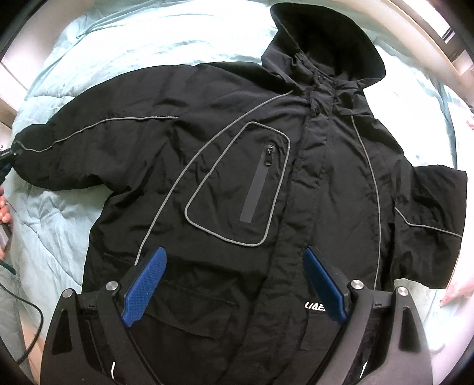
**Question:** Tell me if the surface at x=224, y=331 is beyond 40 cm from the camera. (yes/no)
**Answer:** no

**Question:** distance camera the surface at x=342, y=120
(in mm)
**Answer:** Maybe 246 mm.

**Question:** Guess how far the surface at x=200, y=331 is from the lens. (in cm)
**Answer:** About 17.7 cm.

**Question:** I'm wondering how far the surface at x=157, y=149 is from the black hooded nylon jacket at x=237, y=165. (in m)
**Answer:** It's about 0.106 m.

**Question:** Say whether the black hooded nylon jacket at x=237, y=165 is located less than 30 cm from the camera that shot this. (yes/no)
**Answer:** yes

